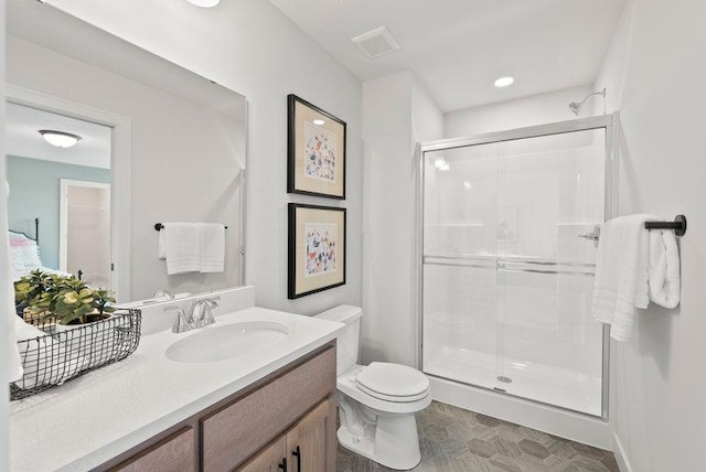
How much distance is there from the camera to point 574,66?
2.37 m

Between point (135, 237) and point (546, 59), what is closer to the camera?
point (135, 237)

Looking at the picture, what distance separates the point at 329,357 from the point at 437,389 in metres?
1.47

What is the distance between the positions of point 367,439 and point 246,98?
1.96 meters

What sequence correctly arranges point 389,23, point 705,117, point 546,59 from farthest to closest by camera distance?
point 546,59 > point 389,23 > point 705,117

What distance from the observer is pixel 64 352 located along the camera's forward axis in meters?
0.78

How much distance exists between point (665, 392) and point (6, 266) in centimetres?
182

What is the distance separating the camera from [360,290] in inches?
102

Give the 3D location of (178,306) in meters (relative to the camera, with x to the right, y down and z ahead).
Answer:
(-0.71, 0.28, 1.31)

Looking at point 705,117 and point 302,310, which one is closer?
point 705,117

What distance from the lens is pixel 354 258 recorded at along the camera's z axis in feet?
8.30

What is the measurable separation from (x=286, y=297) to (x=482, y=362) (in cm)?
163

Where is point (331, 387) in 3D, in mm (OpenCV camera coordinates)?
(-87, 614, 1312)

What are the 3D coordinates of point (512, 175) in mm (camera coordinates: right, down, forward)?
(1149, -433, 2338)

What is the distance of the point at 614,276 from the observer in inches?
52.5

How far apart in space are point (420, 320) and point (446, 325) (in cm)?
23

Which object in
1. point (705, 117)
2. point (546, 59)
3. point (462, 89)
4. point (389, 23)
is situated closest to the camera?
point (705, 117)

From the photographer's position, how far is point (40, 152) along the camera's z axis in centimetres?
95

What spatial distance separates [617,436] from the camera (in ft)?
5.84

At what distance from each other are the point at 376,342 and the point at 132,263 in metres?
1.83

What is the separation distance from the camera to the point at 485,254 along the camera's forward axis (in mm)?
2424

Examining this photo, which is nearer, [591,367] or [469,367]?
[591,367]

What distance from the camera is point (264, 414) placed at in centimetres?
97
